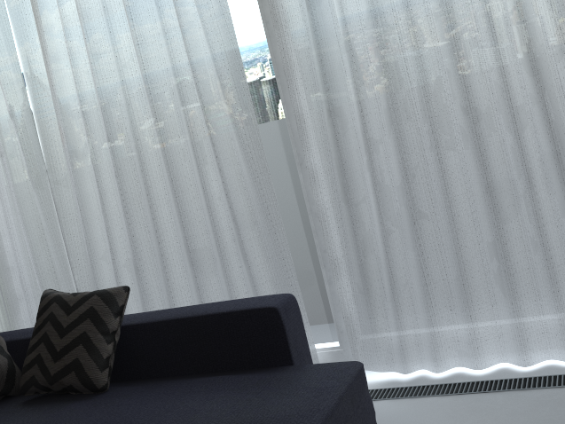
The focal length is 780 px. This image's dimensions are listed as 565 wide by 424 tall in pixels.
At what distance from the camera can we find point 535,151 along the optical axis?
284 centimetres

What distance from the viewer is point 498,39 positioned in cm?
278

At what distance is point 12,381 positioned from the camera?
2.95m

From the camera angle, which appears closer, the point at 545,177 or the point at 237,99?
the point at 545,177

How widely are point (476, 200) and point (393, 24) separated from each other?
72 centimetres

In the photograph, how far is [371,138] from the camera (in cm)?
301

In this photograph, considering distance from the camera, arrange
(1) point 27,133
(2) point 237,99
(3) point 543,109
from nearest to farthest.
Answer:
(3) point 543,109 < (2) point 237,99 < (1) point 27,133

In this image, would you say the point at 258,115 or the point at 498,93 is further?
the point at 258,115

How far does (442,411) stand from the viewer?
2761mm

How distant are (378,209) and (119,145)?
1206 mm

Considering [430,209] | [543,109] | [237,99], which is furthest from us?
[237,99]

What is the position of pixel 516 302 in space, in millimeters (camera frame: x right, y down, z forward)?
(843, 325, 2918)

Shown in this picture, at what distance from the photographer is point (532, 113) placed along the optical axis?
2828 mm

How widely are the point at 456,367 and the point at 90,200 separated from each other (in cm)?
175

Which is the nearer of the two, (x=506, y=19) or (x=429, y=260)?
(x=506, y=19)

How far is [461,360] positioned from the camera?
308 cm

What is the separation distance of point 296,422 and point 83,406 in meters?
0.82

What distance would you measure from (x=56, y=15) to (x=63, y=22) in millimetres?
90

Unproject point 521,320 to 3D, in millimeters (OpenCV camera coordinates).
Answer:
(863, 389, 2927)

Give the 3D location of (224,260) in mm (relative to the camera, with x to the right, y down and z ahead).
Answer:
(-249, 207, 3381)

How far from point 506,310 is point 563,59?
3.02 feet

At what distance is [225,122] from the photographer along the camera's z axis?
330 centimetres

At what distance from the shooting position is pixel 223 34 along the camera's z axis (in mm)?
3208
